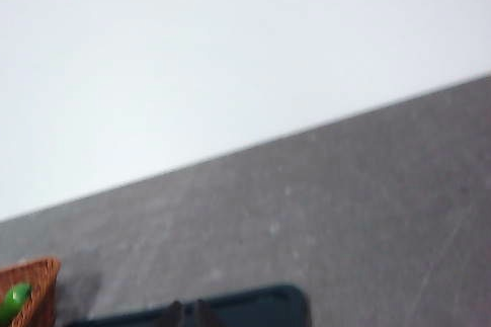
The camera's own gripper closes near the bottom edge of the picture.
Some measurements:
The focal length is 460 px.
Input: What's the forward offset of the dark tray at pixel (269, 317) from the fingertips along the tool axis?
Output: 9 inches.
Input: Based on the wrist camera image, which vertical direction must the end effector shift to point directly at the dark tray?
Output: Down.
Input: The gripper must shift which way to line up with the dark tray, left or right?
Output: Right.
